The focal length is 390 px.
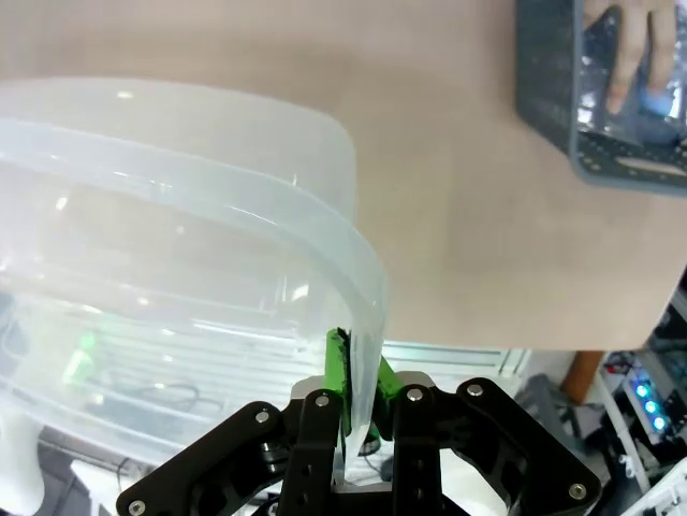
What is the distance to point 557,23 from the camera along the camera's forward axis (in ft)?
0.613

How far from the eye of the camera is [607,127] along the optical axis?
0.290 metres

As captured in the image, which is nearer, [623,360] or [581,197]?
[581,197]

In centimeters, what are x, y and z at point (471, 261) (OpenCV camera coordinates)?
(12.7, -0.4, 37.4)

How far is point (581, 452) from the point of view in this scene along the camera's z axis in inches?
52.65

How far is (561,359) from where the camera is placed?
1.577 m

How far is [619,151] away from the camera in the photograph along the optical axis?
257mm

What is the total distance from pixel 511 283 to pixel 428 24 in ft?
0.872

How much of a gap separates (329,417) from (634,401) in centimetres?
215.6

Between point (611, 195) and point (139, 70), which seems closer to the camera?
point (139, 70)

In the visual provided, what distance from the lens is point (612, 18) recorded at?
237 mm

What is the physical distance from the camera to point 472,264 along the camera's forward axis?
37.5 cm

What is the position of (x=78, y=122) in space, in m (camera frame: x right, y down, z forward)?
(-0.265, -0.144, 0.307)

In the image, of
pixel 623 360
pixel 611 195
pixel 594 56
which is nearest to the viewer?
pixel 594 56

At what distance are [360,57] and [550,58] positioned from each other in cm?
14.8

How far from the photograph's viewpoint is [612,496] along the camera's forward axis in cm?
122.2

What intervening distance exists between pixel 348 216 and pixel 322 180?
1.64 inches

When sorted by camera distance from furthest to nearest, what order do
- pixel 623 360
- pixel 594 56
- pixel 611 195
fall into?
pixel 623 360 > pixel 611 195 > pixel 594 56

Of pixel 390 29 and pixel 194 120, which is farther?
pixel 194 120

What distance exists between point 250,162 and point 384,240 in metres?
0.143

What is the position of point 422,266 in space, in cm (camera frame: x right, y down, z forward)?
(7.7, 0.0, 37.9)

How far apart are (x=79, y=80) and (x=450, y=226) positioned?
1.288 feet

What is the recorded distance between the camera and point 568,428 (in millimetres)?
1513
